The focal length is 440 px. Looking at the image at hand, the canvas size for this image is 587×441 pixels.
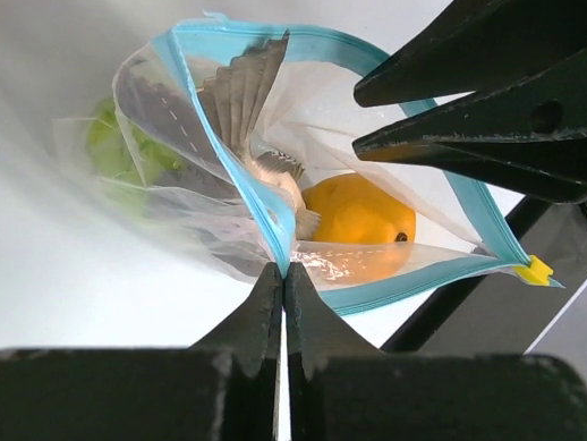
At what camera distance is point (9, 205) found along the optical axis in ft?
0.75

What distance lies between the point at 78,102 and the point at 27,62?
29 millimetres

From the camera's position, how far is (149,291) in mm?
273

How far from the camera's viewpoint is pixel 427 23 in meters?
0.31

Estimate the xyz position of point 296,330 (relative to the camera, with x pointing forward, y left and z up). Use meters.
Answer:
(0.090, -0.001, -0.022)

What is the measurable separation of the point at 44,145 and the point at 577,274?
0.50 m

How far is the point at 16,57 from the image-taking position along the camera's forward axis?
0.21 metres

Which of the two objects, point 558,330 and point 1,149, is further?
point 558,330

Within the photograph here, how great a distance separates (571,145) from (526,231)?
1.082 ft

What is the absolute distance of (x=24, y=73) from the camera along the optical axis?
21.8cm

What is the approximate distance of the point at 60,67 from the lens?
22.5 centimetres

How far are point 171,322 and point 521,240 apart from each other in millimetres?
325

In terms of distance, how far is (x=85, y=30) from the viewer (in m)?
0.23

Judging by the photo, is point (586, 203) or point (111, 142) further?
point (586, 203)

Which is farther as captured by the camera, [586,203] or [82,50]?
[586,203]

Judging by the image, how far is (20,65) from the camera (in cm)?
21.7

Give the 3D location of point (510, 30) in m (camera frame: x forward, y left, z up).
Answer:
(0.124, -0.061, 0.054)
